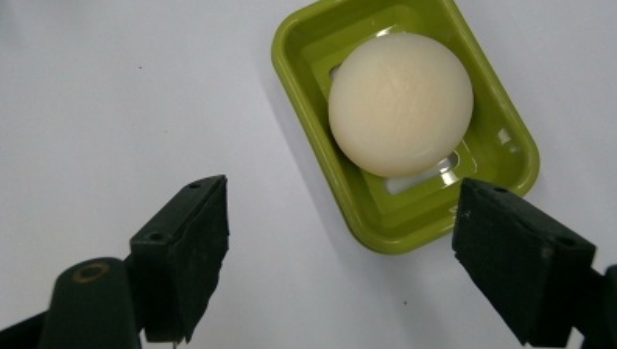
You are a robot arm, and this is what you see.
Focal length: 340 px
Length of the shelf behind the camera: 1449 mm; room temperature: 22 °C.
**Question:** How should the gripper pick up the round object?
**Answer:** Grip it gently around its widest part, since its smooth surface could slip.

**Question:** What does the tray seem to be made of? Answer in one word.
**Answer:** Plastic

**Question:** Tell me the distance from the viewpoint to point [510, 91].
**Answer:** ~189 millimeters.

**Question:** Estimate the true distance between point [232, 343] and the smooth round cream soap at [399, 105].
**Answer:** ~154 millimeters.

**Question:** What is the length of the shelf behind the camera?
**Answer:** 1449 mm

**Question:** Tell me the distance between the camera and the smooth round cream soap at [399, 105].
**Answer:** ~147 millimeters.

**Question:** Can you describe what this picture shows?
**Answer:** A smooth, round cream-coloured object sits in a small green tray on a plain white surface, with dark gripper fingers at the lower edges of the view.

